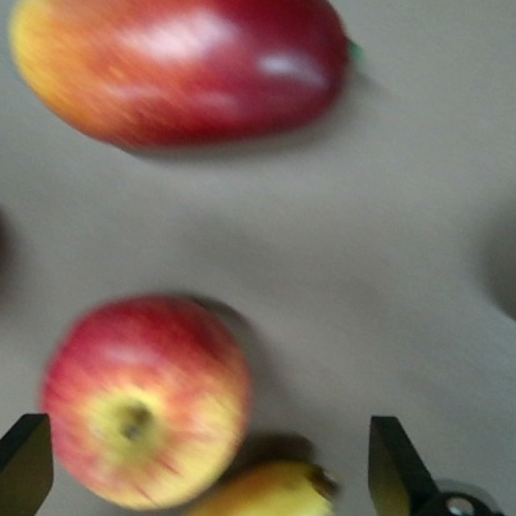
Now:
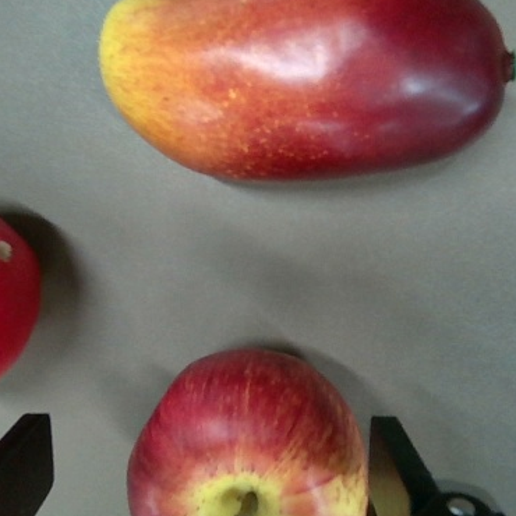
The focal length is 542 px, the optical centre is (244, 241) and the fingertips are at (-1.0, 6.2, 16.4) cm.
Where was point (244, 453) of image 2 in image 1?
[133, 373]
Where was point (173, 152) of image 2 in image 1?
[75, 123]
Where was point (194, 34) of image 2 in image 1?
[84, 21]
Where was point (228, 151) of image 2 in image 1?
[117, 121]
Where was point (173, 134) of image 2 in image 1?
[72, 107]
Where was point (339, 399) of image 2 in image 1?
[223, 334]
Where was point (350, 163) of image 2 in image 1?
[220, 132]
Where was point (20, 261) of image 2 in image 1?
out of view
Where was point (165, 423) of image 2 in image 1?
[68, 350]
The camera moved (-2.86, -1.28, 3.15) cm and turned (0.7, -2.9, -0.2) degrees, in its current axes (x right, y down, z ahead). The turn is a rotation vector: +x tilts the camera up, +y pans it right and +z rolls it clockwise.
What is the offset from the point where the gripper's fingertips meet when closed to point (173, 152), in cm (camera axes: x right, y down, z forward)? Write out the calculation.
Same point in image 1: (75, 123)
Lens distortion: small
Without the rotation = (75, 123) rotated by (-0.7, 2.9, 0.2) degrees = (105, 131)
Disparity in x = 105 - 173 = -68 px
Pixels from centre = 105 - 244 = -139 px
Depth = (focal length * move right - pixels from centre * move ahead) / disparity = (542 * (-2.86) - (-139) * 3.15) / (-68) = (-1550.12 - (-437.85)) / (-68) = -1112.27 / (-68) = 16.4 cm
Right of the camera = (x - centre x) * depth / focal length = (173 - 244) * 16.4 / 542 = -2.1 cm
Down from the camera = (y - centre y) * depth / focal length = (152 - 241) * 16.4 / 542 = -2.7 cm
Offset = (right, down, depth) - fingertips = (-2.1, -2.7, 16.4) - (-1.0, 6.2, 16.4) = (-1.1, -8.9, 0.0) cm
Between the fingers? no
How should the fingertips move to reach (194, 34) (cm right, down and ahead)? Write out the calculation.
Same point in image 1: (84, 21)
Lens distortion: small
Without the rotation = (84, 21) rotated by (-0.7, 2.9, 0.2) degrees = (115, 31)
Disparity in x = 115 - 194 = -79 px
Pixels from centre = 115 - 244 = -129 px
Depth = (focal length * move right - pixels from centre * move ahead) / disparity = (542 * (-2.86) - (-129) * 3.15) / (-79) = (-1550.12 - (-406.35)) / (-79) = -1143.77 / (-79) = 14.5 cm
Right of the camera = (x - centre x) * depth / focal length = (194 - 244) * 14.5 / 542 = -1.3 cm
Down from the camera = (y - centre y) * depth / focal length = (34 - 241) * 14.5 / 542 = -5.5 cm
Offset = (right, down, depth) - fingertips = (-1.3, -5.5, 14.5) - (-1.0, 6.2, 16.4) = (-0.3, -11.7, -1.9) cm
Between the fingers? no
